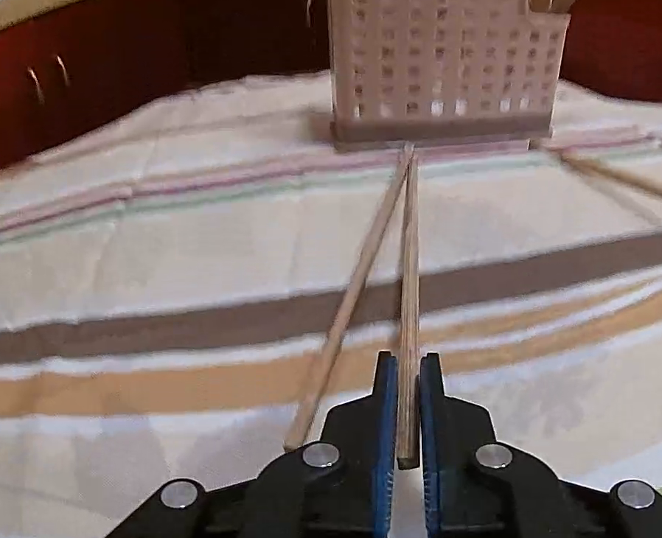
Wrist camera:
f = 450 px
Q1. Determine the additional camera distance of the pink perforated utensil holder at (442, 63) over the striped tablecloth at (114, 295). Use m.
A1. 0.06

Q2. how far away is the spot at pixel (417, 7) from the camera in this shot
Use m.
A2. 0.26

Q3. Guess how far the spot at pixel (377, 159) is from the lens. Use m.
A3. 0.32

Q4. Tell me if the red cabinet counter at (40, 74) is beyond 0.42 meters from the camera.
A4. yes

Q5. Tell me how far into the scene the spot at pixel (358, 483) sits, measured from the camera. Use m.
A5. 0.07

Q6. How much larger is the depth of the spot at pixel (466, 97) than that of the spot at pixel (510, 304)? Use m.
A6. 0.10

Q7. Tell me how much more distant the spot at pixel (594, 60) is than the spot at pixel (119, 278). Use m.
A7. 0.36

